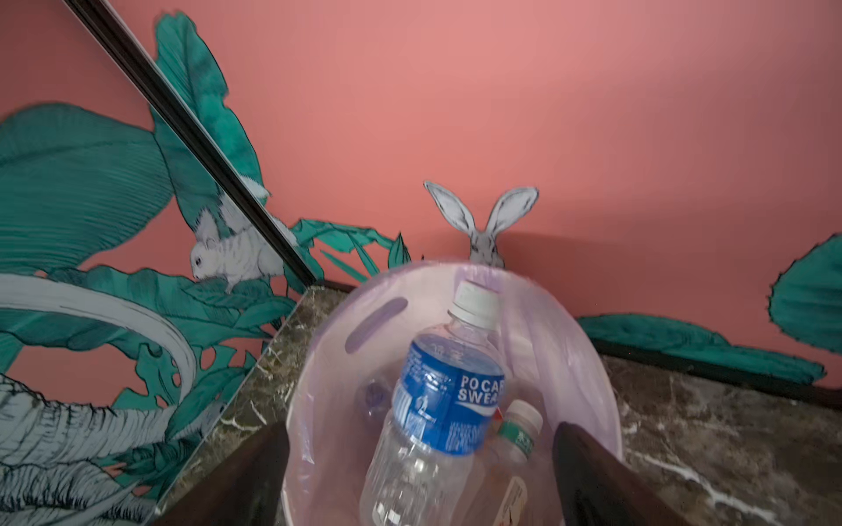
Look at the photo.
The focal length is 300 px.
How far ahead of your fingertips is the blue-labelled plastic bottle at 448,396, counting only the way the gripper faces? About 8.1 cm along the axis.
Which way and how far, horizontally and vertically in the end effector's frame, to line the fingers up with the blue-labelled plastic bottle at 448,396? It's 2.3 cm right and 7.3 cm down in the gripper's frame.
